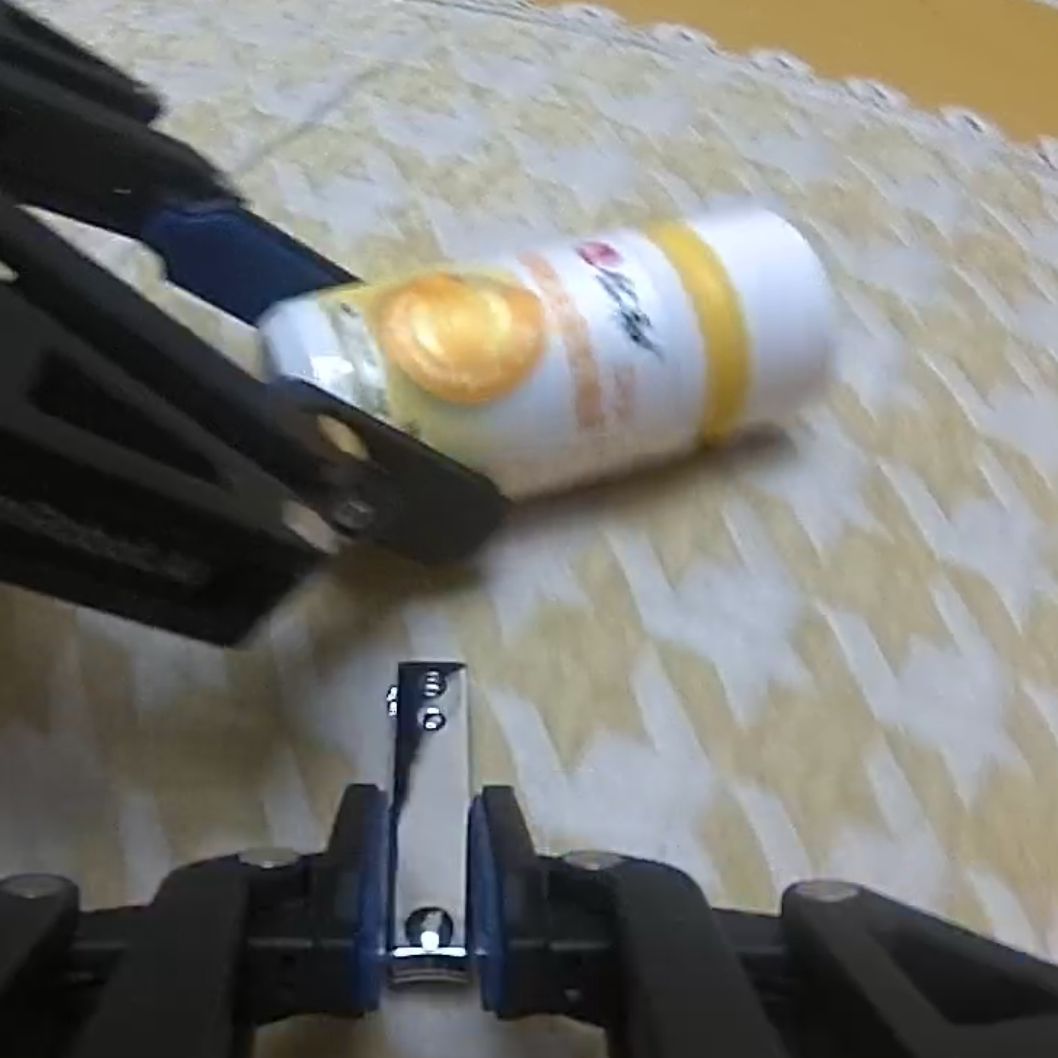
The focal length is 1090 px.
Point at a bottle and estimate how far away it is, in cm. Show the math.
Position in the image: (614, 352)
Edge pixels: (532, 250), (580, 481)
Apparent size = sqrt((580 - 532)**2 + (481 - 250)**2) = 236 px
True size ~ 4.3 cm
Depth = focal length * true size / apparent size = 1090 * 4.3 / 236 = 19.9 cm
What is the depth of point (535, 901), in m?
0.104
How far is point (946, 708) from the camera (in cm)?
18.6
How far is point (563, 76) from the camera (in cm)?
32.4
